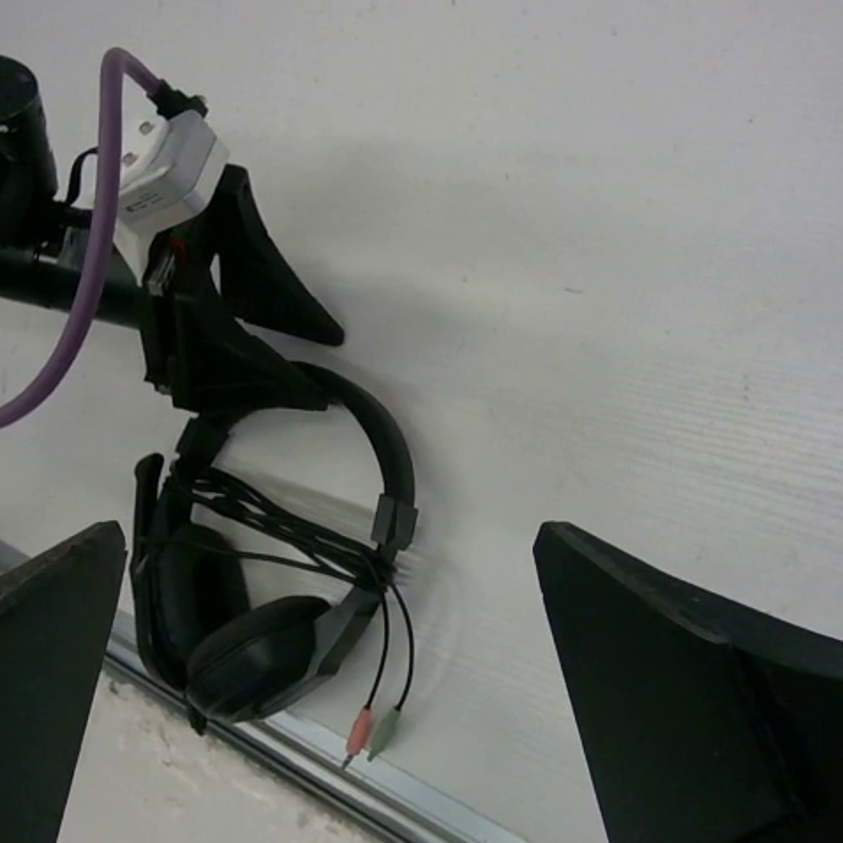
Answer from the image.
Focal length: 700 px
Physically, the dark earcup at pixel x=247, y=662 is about 8.1 centimetres in length.
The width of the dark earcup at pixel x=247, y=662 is 4.4 centimetres.
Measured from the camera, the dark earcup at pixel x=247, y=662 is 34.2 centimetres away.
